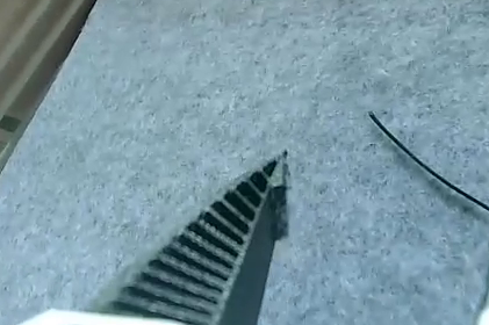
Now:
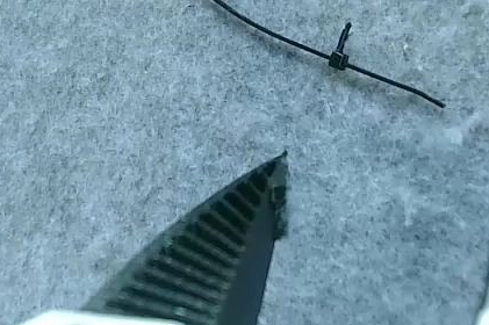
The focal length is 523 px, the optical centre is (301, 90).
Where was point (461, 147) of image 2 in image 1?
out of view
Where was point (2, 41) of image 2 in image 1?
[194, 141]
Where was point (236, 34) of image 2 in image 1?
[413, 178]
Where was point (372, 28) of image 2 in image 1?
out of view
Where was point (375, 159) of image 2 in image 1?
out of view
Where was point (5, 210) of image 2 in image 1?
hidden
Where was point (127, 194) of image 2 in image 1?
[284, 308]
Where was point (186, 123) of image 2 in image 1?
[352, 252]
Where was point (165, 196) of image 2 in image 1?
[322, 319]
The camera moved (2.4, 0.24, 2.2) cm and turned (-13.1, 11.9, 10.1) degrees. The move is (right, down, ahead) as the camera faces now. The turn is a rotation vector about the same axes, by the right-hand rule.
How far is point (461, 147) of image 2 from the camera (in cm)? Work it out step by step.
Same point in image 1: out of view, so can't triangulate
Estimated depth ~ 13.9 cm
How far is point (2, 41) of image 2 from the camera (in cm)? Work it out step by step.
Same point in image 1: (194, 141)
Lens distortion: small
With the camera's turn undone = (194, 141) rotated by (13.1, -11.9, -10.1) degrees = (75, 50)
Disparity in x = 75 - 2 = 73 px
Pixels from centre = 75 - 301 = -226 px
Depth = (focal length * move right - pixels from centre * move ahead) / disparity = (523 * 2.4 - (-226) * 2.2) / 73 = (1255.2 - (-497.2)) / 73 = 1752.4 / 73 = 24.0 cm
